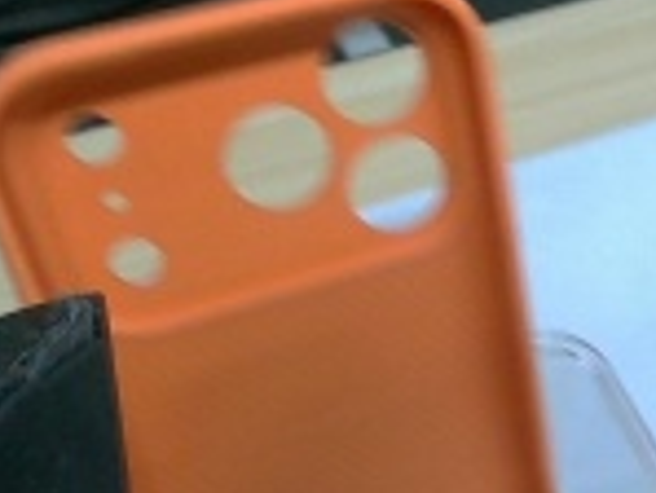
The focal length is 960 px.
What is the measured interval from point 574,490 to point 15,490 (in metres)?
0.19

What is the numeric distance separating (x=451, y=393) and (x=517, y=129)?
20.6 centimetres

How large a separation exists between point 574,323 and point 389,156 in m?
0.09

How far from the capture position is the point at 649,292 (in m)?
0.27

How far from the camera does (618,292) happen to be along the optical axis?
27.6cm

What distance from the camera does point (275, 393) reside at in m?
0.17

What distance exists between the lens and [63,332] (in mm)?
83

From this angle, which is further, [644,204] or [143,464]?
[644,204]

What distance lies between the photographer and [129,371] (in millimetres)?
163

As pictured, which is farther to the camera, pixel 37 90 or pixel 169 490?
pixel 169 490

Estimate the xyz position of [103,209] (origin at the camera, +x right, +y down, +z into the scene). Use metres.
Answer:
(-0.033, -0.006, 0.156)

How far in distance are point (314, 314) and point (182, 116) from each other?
0.130 ft

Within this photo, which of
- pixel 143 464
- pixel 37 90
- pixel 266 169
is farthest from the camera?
pixel 266 169

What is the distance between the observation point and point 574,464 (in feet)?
0.80

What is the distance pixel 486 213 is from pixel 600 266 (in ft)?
0.43

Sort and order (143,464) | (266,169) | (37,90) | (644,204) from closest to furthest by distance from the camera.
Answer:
(37,90), (143,464), (644,204), (266,169)

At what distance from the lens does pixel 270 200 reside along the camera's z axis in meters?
0.35

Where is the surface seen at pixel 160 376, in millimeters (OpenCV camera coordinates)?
(-27, 22, 165)

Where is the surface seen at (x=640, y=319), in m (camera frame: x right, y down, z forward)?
(0.092, 0.021, 0.269)

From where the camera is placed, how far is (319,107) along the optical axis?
6.12 inches

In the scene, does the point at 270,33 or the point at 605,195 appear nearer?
the point at 270,33

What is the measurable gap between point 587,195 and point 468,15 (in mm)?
168

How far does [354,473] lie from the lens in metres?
0.18
